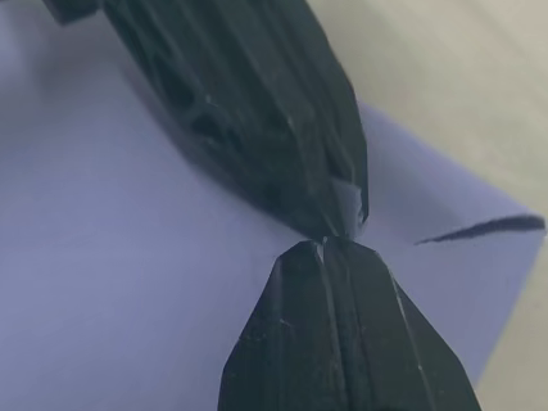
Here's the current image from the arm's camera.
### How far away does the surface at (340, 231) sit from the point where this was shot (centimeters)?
9.8

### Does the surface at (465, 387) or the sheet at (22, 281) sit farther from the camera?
sheet at (22, 281)

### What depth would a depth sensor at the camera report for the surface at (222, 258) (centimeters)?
10.4

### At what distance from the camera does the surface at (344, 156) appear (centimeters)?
9.6

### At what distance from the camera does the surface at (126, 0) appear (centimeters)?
9.0

